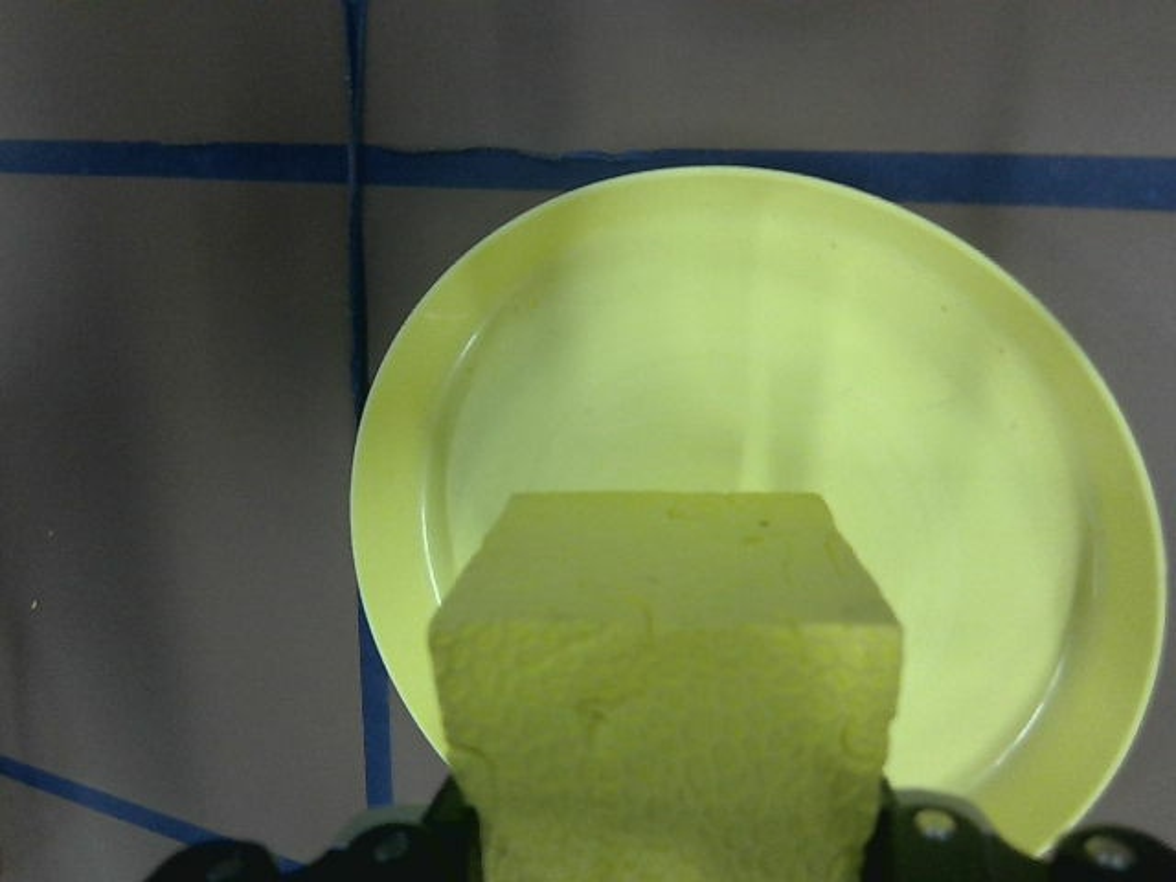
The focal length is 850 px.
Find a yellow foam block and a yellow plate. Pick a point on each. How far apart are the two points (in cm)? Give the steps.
Yellow foam block: at (671, 691), depth ~ 11.3 cm
Yellow plate: at (993, 480), depth ~ 18.8 cm
Offset in the image plane ~ 8.2 cm
Depth offset = 18.8 - 11.3 = 7.5 cm
Total distance = sqrt(offset in the image plane**2 + depth offset**2) = sqrt(8.2**2 + 7.5**2) = 11.1 cm
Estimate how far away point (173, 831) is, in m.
0.33
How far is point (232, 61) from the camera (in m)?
0.23
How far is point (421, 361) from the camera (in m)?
0.22
